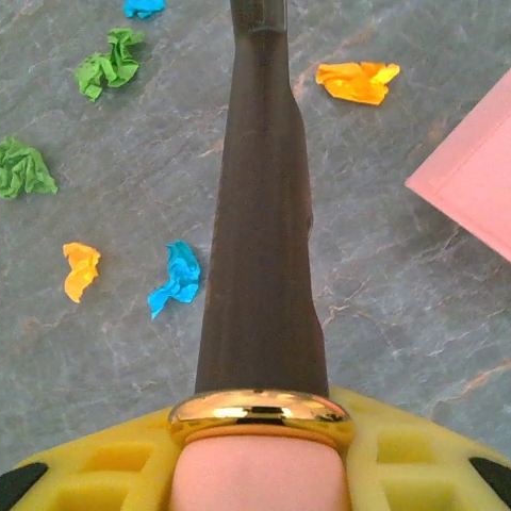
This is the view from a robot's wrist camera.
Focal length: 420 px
Placing cropped thumbnails of the green scrap @ (14, 165) and the captured orange scrap @ (361, 82) side by side in their original left-to-right order, which would be at the right end, the green scrap @ (14, 165) or the captured orange scrap @ (361, 82)?
The captured orange scrap.
Scanning the photo from top to bottom, which of the captured orange scrap @ (361, 82) or the green scrap @ (14, 165) would you reach last?
The green scrap.
Suppose the picture is spun 180°: on which side of the green scrap @ (14, 165) does the captured orange scrap @ (361, 82) land, right or left?
Left.
